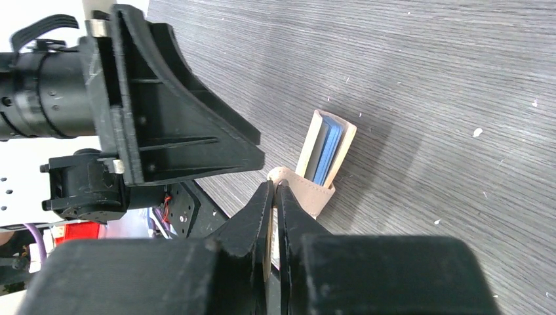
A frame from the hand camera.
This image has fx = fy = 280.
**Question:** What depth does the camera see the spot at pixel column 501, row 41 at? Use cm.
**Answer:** 16.3

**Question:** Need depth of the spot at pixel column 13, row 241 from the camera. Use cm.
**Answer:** 107.3

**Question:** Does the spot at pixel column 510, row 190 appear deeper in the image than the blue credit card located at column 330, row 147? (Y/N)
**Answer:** N.

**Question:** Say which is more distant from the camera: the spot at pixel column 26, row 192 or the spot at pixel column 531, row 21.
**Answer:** spot at pixel column 26, row 192

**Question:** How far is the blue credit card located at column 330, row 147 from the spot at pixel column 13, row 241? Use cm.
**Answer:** 139.4

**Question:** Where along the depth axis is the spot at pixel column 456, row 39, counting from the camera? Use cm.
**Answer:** 17.9

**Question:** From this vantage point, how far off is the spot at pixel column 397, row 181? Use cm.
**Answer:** 20.4

